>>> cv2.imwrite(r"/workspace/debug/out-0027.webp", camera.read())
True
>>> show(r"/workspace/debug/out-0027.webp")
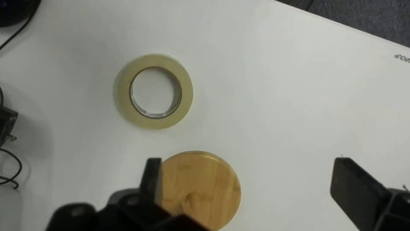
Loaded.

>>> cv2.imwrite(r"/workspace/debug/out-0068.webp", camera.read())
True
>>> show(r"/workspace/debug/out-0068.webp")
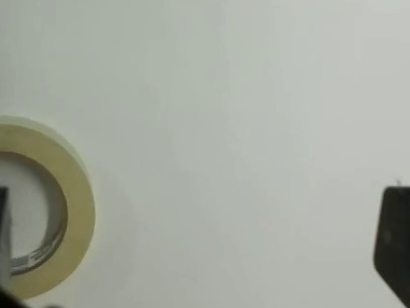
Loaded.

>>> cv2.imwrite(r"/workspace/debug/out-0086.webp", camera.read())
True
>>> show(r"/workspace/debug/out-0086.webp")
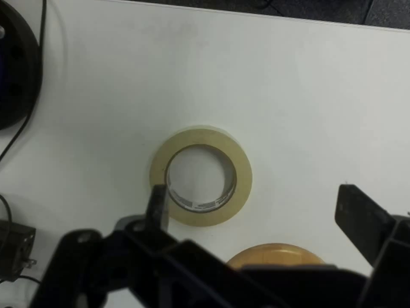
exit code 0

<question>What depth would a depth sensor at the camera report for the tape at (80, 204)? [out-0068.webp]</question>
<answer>Somewhere near 16.9 inches.</answer>
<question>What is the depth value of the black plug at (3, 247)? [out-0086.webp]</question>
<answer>14.0 inches or so.</answer>
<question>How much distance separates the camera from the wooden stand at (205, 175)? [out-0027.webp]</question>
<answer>Roughly 20.9 inches from the viewpoint.</answer>
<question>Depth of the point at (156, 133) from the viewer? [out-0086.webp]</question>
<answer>It's 14.5 inches away.</answer>
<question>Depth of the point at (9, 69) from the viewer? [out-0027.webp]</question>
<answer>I'd estimate 19.0 inches.</answer>
